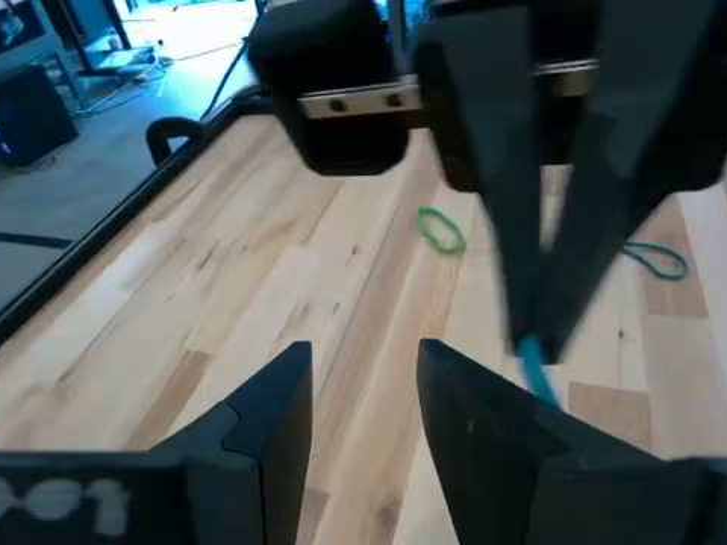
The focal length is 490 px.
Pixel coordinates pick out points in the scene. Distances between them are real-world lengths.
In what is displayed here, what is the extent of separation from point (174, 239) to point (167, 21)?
17.210 ft

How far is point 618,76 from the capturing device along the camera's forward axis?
4.26 inches

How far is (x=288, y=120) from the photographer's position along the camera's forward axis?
0.170m

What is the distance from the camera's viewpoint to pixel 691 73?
108mm

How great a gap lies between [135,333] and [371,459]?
25.1cm

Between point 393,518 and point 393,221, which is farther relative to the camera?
point 393,221

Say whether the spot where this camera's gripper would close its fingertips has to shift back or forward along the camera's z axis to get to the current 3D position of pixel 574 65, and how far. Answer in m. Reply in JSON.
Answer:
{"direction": "forward", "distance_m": 0.025}

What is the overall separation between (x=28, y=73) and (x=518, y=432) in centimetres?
370.7

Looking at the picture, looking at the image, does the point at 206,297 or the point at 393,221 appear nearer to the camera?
the point at 206,297

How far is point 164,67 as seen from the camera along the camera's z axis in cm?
417.9

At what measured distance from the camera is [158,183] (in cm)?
63.8

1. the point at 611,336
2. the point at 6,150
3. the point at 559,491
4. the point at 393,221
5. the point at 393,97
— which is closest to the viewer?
the point at 559,491

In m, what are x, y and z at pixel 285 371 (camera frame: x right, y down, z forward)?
(-0.014, 0.018, 0.086)

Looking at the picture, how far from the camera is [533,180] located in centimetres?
10.9

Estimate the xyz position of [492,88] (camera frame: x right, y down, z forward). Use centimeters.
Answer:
(3.0, -4.4, 11.9)

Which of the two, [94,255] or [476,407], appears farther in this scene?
[94,255]

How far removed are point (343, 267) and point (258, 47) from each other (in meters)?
0.321

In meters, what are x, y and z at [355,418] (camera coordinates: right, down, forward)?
(-0.006, 0.101, 0.337)

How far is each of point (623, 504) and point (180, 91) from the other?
162.13 inches

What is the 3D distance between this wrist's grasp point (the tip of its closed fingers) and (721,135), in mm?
100

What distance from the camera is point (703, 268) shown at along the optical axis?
15.95 inches

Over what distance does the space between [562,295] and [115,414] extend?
0.369 meters

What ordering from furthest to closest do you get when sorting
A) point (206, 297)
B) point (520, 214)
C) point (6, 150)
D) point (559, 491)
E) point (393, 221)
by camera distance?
point (6, 150), point (393, 221), point (206, 297), point (520, 214), point (559, 491)

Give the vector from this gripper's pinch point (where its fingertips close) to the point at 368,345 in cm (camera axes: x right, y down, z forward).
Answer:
(0.2, 3.8, 27.7)

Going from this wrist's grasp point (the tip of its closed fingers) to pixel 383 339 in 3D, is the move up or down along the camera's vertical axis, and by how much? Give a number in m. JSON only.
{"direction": "down", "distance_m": 0.033}

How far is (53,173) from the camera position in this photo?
2.837m

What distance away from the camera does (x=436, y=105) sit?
0.450 feet
